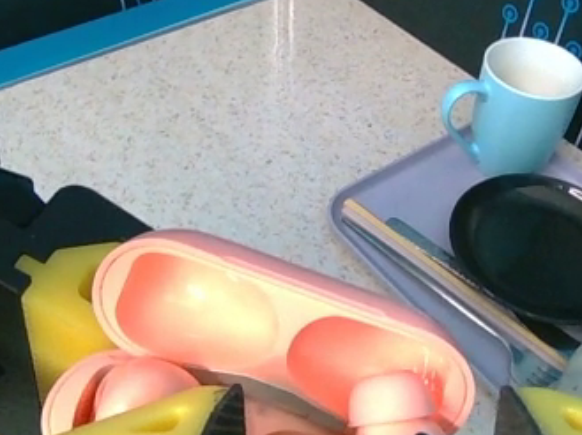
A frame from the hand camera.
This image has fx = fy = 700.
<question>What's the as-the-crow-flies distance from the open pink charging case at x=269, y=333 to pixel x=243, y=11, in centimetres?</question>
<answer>70.5</answer>
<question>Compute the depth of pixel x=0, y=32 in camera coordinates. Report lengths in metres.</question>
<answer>0.705</answer>
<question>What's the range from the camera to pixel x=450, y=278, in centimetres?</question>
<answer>50.8</answer>
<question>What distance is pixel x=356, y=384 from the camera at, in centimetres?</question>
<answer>10.2</answer>
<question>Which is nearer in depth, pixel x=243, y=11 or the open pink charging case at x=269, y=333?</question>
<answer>open pink charging case at x=269, y=333</answer>
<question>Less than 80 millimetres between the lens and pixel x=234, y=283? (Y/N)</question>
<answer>N</answer>
